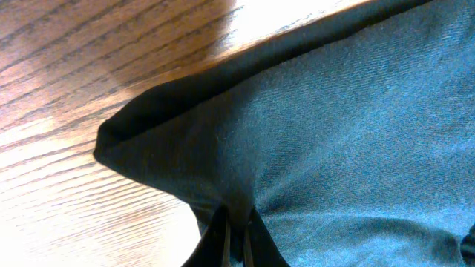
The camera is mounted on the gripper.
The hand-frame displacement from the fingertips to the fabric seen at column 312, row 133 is 3.3 cm right, 2.5 cm up and 2.5 cm forward.
